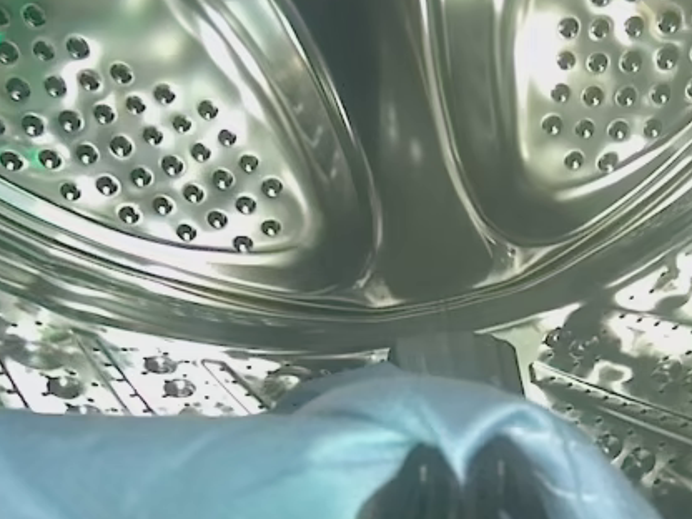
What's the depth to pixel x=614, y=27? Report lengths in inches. 12.0 inches
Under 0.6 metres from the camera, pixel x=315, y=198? yes
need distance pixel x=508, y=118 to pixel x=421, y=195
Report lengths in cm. 5.2 centimetres
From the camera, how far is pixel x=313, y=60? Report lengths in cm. 33.2 centimetres
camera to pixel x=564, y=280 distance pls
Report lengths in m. 0.357 metres
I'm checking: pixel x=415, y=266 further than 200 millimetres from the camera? yes
